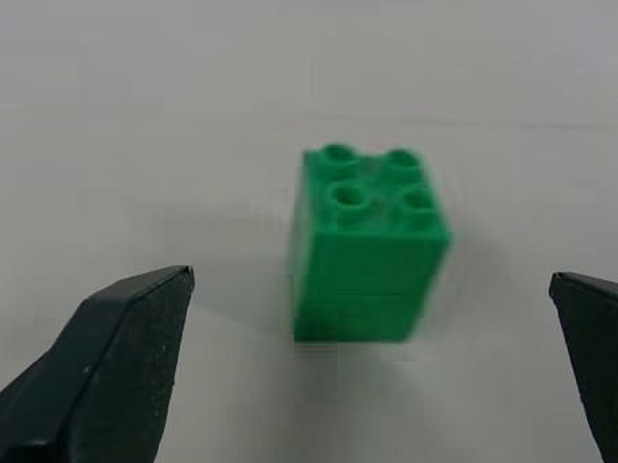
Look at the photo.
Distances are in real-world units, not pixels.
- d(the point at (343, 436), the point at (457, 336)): 4.2cm
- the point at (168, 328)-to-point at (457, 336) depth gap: 5.0cm
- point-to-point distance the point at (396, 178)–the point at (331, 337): 4.5cm
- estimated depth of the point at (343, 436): 11.6cm
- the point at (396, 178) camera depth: 13.1cm
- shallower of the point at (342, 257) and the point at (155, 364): The point at (155, 364)
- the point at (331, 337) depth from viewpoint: 13.9cm
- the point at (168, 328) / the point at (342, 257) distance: 4.6cm
